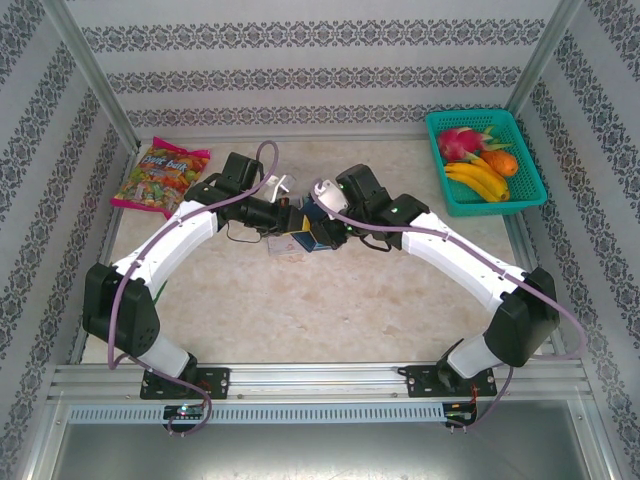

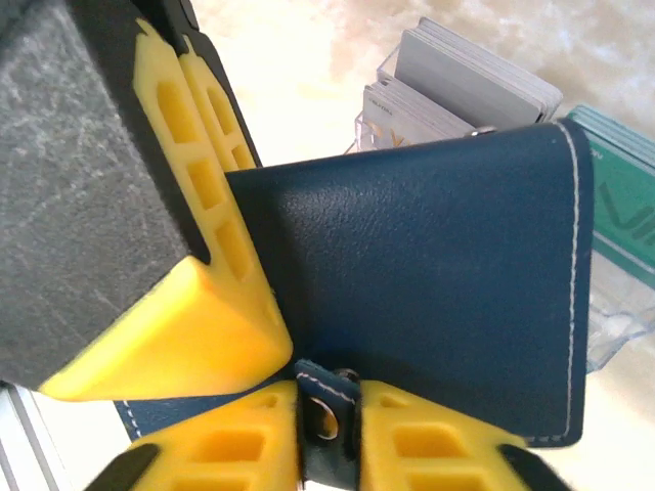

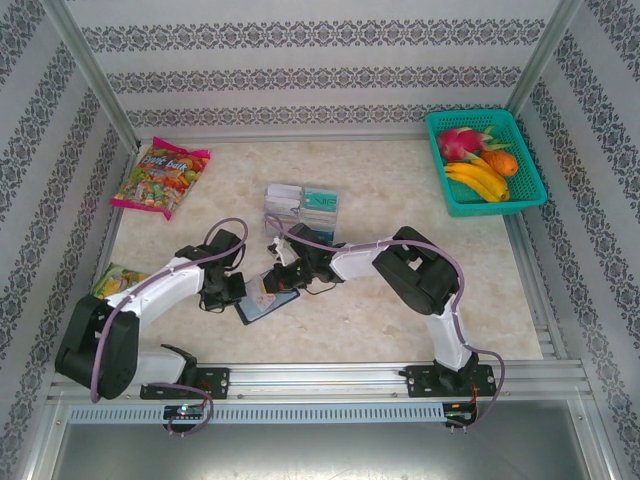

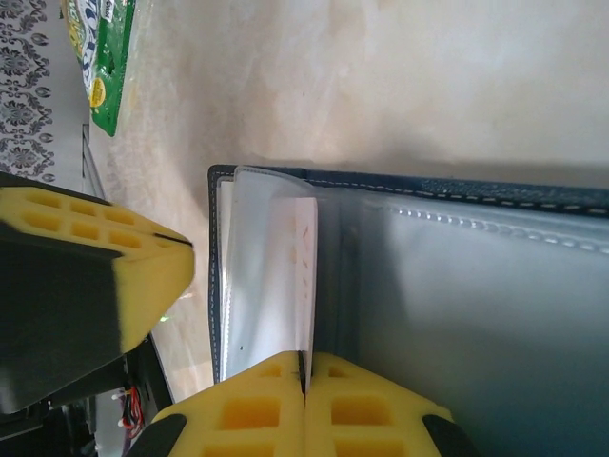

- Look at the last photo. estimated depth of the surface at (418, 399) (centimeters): 6.8
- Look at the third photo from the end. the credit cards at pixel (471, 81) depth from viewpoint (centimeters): 20.6
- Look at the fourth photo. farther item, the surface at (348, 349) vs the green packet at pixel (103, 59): green packet at pixel (103, 59)
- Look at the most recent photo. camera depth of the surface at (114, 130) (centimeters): 32.0
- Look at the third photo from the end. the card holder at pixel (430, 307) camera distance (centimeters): 7.9
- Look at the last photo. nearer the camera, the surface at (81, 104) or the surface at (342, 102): surface at (342, 102)
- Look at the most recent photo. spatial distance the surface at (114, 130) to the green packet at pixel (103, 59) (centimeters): 6.0
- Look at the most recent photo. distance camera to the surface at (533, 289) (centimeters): 6.4
